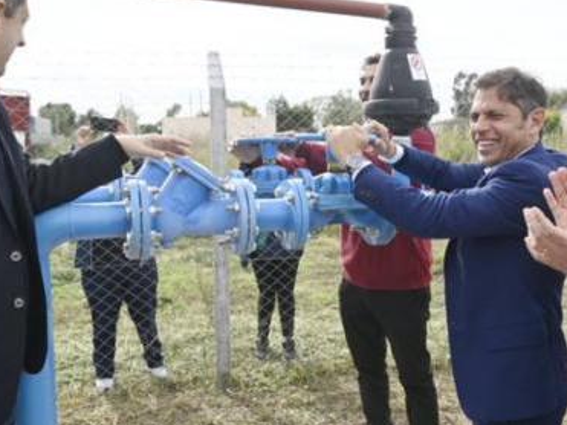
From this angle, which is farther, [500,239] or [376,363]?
[376,363]

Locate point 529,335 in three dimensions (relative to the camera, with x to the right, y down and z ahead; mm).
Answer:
(709, 355, 1949)

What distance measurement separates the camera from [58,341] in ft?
18.9

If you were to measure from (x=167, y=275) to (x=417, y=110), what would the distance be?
6.30 m

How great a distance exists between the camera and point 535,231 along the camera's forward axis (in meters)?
1.50

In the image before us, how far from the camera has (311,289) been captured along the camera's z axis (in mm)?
7464

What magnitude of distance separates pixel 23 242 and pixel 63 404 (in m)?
3.21

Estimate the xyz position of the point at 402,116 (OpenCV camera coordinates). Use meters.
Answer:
(0.38, -0.30, 2.19)

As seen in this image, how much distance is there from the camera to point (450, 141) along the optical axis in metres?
10.2

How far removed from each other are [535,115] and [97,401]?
11.5 feet

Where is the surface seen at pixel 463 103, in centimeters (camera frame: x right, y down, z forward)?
(162, -98, 615)

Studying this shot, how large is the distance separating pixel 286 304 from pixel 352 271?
2.12m

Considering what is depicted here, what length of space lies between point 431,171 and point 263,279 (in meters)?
2.90

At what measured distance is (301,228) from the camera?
1.91 m

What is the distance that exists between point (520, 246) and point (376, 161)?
2.09ft

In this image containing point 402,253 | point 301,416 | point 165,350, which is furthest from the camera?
point 165,350

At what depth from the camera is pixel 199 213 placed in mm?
1863

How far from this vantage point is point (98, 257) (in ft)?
15.0

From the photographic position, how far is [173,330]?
19.8 feet

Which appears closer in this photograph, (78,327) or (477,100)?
(477,100)

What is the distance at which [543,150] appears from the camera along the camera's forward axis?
2.06 metres

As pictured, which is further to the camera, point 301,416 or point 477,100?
point 301,416

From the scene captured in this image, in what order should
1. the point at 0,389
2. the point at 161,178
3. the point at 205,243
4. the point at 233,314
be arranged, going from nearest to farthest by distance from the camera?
the point at 0,389 < the point at 161,178 < the point at 233,314 < the point at 205,243
